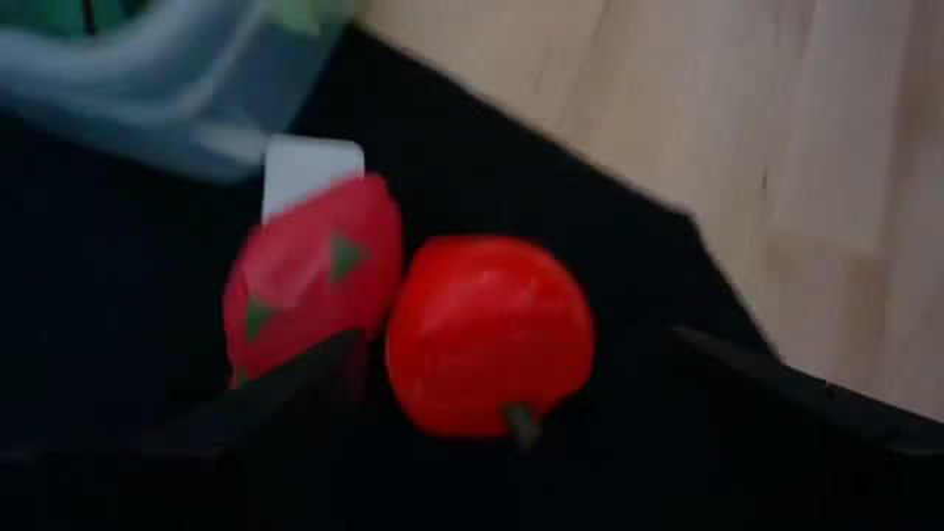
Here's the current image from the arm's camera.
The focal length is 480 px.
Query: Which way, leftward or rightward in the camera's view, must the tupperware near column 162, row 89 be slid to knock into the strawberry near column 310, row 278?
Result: rightward
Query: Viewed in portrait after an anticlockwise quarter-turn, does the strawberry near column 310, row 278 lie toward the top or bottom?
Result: bottom
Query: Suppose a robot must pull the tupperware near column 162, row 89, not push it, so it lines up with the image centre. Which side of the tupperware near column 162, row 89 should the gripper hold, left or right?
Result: right
